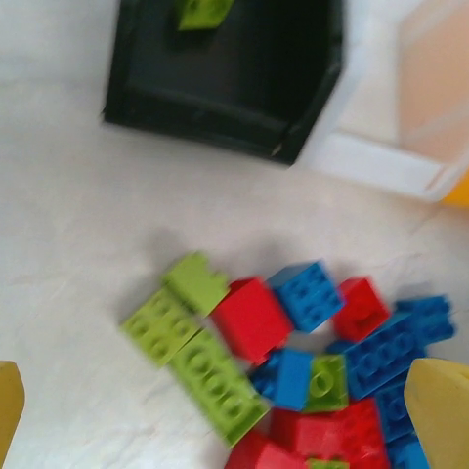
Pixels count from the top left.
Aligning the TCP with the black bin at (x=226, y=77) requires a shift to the right.
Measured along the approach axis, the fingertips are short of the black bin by 22.2 cm.
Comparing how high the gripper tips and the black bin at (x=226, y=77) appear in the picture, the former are lower.
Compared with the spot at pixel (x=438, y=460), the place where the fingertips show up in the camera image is higher.
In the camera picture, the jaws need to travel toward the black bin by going up.
